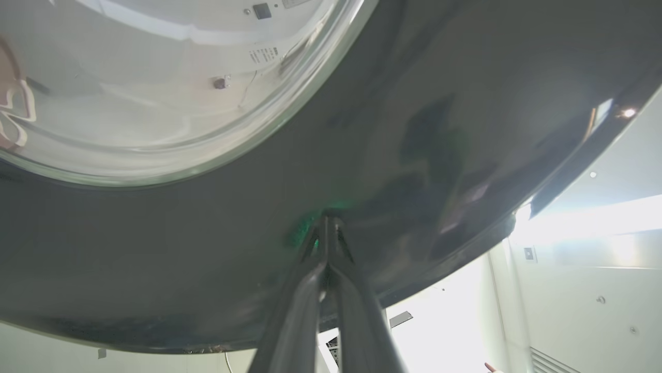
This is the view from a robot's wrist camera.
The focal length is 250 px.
Give me the depth of point 545,286. Tell me briefly.
Answer: 2.28 metres from the camera.
Depth reading at point 563,306? Answer in a sentence.
Answer: The camera is 2.11 metres from point 563,306.
Checking: how far is point 568,240 from my camera right now? Answer in a sentence.
Answer: Point 568,240 sits about 2.11 metres away.
